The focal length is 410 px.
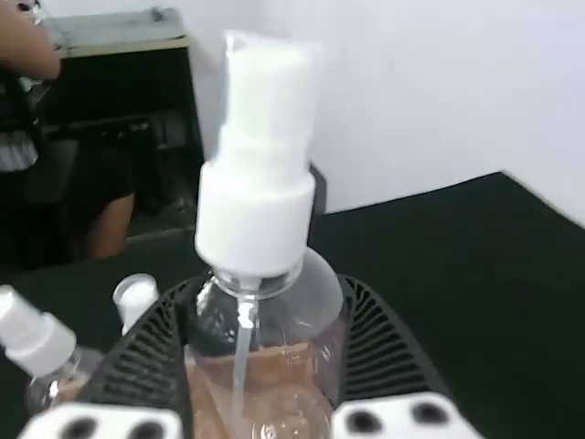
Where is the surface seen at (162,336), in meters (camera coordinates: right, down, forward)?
(-0.030, 0.029, 0.099)

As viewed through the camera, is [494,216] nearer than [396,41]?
Yes

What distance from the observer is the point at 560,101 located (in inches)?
16.79

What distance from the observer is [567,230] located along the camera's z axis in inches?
16.31

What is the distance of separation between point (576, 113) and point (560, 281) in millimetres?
174

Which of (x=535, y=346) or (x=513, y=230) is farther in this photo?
(x=513, y=230)

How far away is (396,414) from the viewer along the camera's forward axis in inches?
2.95

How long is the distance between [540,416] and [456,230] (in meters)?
0.181

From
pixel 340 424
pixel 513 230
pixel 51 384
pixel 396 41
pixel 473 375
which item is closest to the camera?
pixel 340 424

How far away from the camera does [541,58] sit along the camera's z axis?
1.418 feet

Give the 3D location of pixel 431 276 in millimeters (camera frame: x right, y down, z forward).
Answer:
(127, 54, 366)

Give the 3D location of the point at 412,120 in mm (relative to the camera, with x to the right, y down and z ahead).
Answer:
(199, -149, 658)

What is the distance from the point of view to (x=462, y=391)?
0.286 meters

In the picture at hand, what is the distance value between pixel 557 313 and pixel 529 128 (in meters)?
0.227

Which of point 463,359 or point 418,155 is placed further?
point 418,155

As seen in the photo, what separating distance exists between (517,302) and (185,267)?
0.284 m

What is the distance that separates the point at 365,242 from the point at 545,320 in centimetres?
15.8

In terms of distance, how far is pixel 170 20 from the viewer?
1123mm

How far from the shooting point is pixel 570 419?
273 mm

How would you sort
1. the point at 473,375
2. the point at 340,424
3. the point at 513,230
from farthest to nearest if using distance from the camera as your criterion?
the point at 513,230 > the point at 473,375 > the point at 340,424

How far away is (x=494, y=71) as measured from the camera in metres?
0.491

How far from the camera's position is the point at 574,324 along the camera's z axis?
33.1cm

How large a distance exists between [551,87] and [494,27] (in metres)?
0.100
